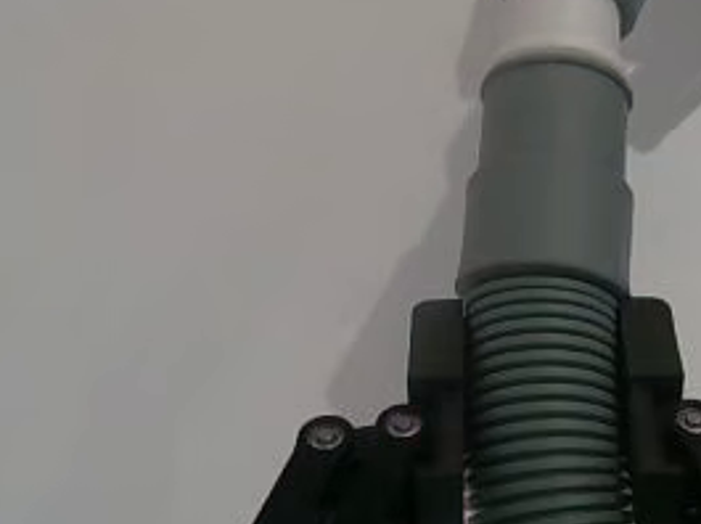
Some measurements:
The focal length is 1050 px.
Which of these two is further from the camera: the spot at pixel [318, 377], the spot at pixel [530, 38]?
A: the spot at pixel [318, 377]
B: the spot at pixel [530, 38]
A

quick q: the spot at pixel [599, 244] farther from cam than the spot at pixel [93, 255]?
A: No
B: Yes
A

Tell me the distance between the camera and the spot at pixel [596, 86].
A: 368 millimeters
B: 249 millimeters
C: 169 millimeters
C

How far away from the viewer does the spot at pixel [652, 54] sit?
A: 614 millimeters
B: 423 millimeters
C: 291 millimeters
C

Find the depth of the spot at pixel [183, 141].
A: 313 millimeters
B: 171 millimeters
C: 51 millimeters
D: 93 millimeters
A

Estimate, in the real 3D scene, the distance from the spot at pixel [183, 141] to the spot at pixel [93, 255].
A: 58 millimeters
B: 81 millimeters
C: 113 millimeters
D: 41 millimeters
D

